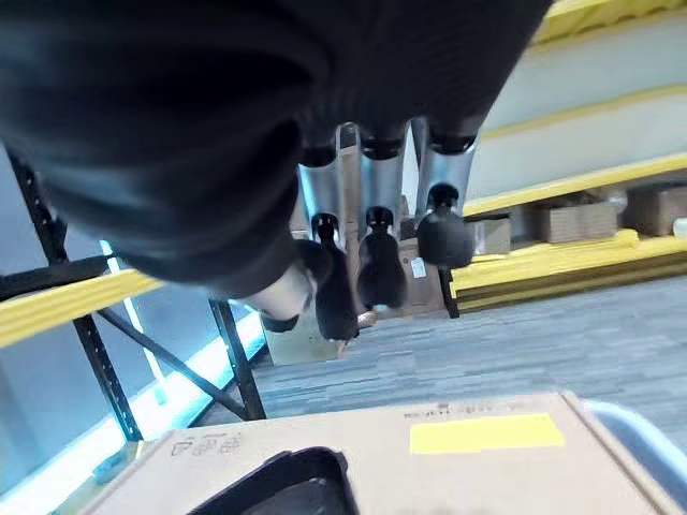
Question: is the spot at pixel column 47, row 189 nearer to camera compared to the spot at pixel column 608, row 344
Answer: Yes.

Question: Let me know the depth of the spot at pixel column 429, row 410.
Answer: About 285 mm.

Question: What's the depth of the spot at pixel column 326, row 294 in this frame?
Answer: About 125 mm.

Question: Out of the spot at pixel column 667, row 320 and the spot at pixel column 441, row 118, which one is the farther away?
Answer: The spot at pixel column 667, row 320.

